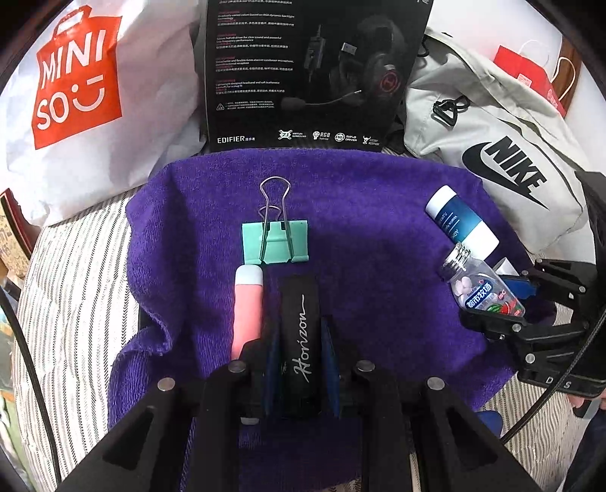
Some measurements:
range to the black case at (299,325):
4.6 inches
true distance the pink tube at (248,307) to the purple towel at (378,235):
4.5 inches
the purple towel at (378,235) z distance from camera:
7.0 inches
